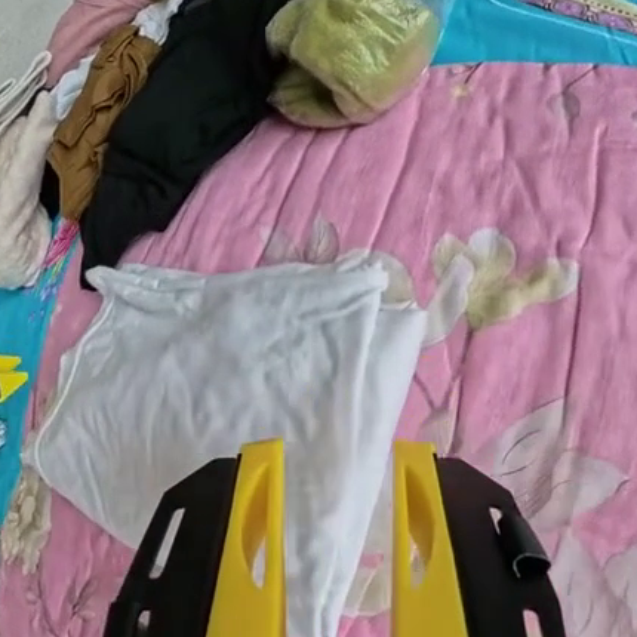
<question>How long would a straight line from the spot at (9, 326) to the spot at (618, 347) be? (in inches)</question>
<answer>Roughly 31.5 inches in a straight line.</answer>
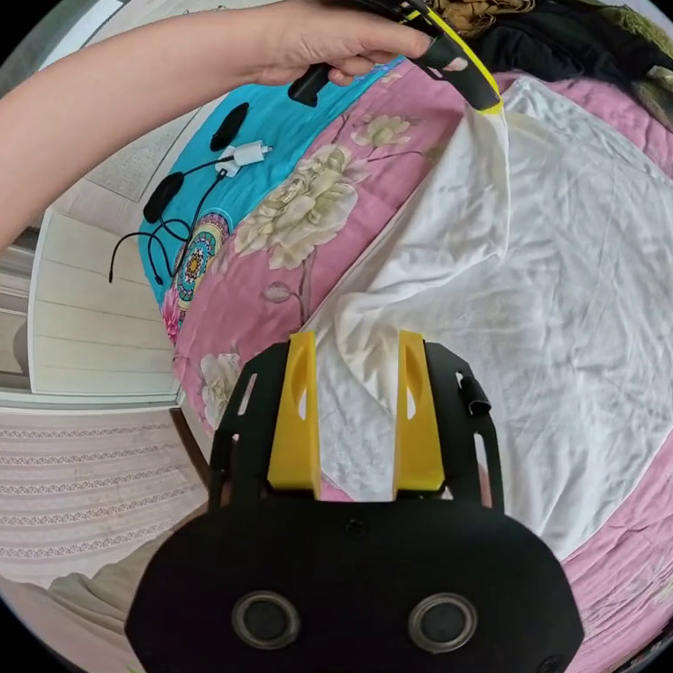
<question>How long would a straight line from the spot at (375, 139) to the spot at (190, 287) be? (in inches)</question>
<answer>Roughly 13.3 inches in a straight line.</answer>
